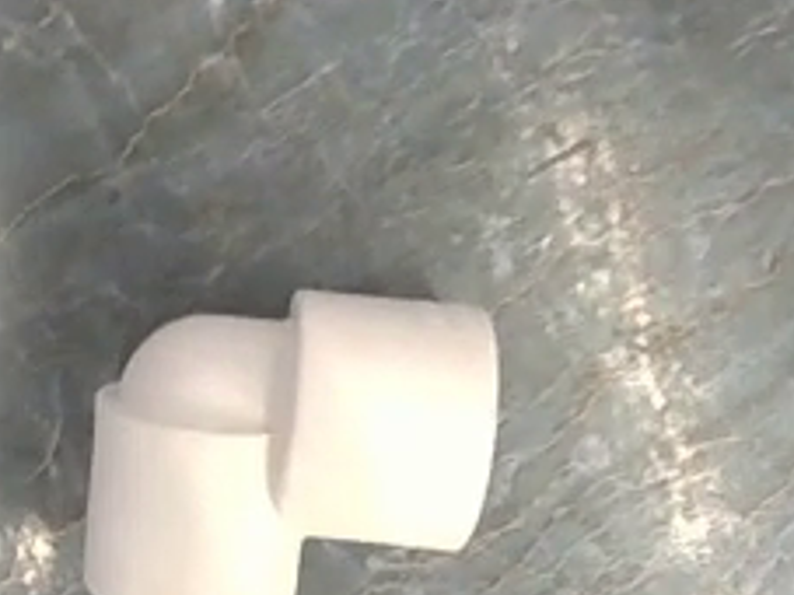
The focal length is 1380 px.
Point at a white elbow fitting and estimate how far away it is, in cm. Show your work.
Position in the image: (337, 418)
Edges: (96, 447), (486, 478)
Apparent span = sqrt((486 - 96)^2 + (478 - 447)^2) = 391 px
Actual span: about 5.7 cm
Depth = focal length * actual span / apparent span = 1380 * 5.7 / 391 = 20.1 cm
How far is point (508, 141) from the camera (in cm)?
21.8
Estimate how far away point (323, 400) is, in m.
0.192
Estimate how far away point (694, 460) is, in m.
0.232
